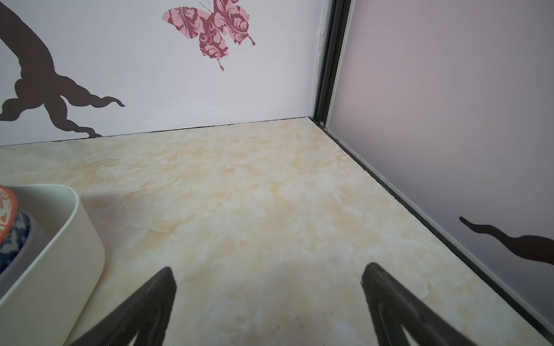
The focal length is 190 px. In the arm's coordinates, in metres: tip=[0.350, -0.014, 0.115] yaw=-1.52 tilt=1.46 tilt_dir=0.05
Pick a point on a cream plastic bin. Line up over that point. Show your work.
Cream plastic bin: pixel (43, 302)
Spot straight below the gripper: below the picture
Error right in the picture ≈ -0.150 m
Error up in the picture ≈ 0.012 m
Picture right, in the arm's axes = (cos(yaw), sin(yaw)) = (cos(-1.52), sin(-1.52)) = (0.051, -0.999)
Picture up, in the arm's axes = (-sin(yaw), cos(yaw)) = (0.999, 0.051)
Move = error right · picture right + error up · picture up = -0.150 · (0.051, -0.999) + 0.012 · (0.999, 0.051) = (0.004, 0.150) m
Target = tip + move = (0.350, -0.014) + (0.004, 0.150) = (0.354, 0.136) m
Distance to move = √(0.004² + 0.150²) = 0.150 m
Lined up to begin with (within 0.02 m)? 0.150 ≥ 0.02, so no
